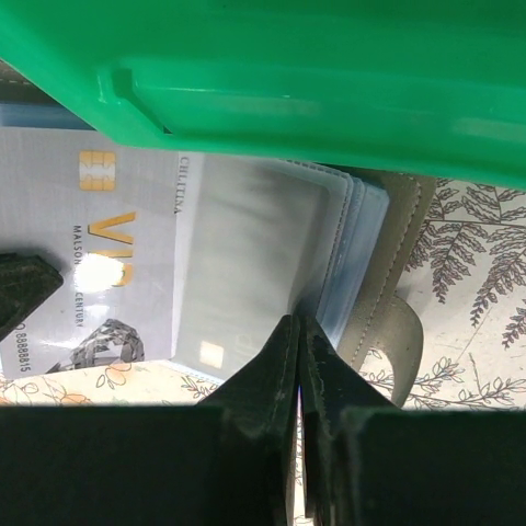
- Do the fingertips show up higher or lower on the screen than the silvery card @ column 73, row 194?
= lower
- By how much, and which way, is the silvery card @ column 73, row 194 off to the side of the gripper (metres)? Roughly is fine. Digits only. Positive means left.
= 0.06
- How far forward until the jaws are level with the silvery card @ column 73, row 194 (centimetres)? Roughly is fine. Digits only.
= 1
